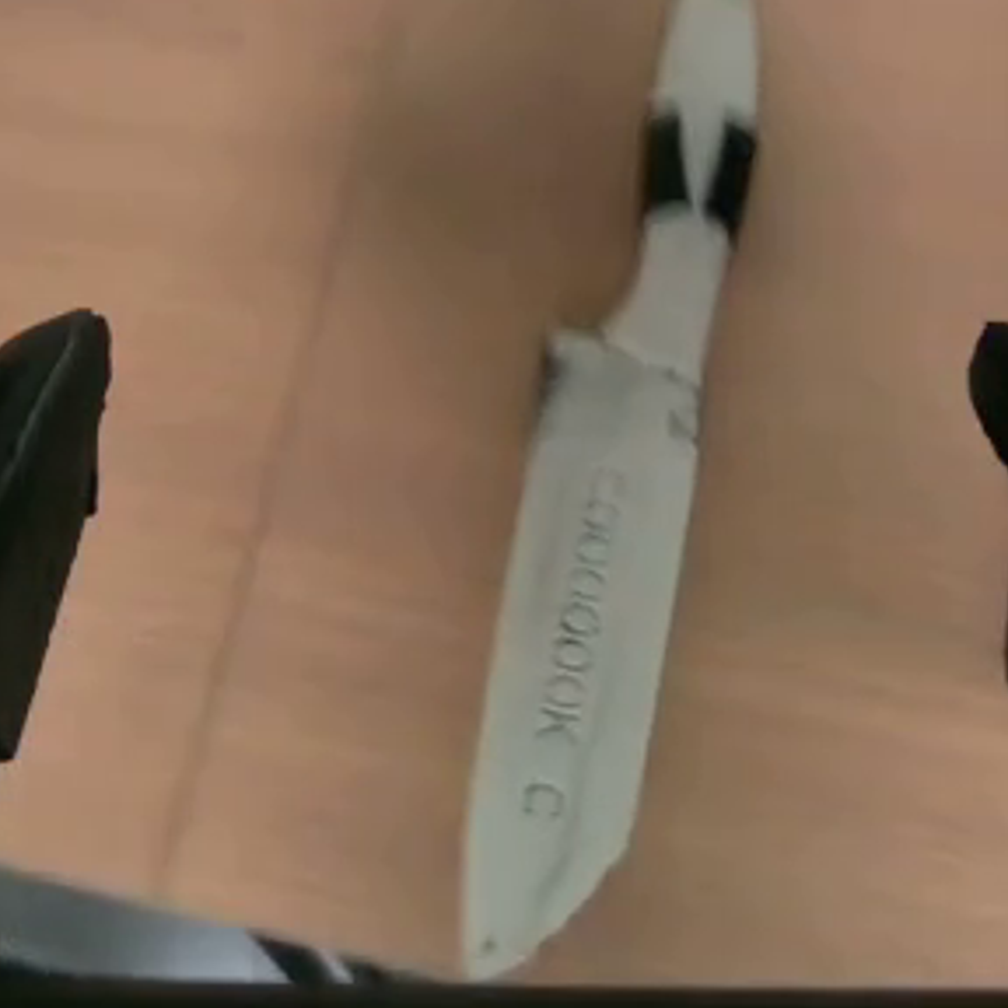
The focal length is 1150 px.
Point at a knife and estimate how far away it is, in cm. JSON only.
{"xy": [589, 593], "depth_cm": 28.6}
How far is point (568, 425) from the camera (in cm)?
29.9
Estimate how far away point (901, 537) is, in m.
0.303
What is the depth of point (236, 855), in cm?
28.5
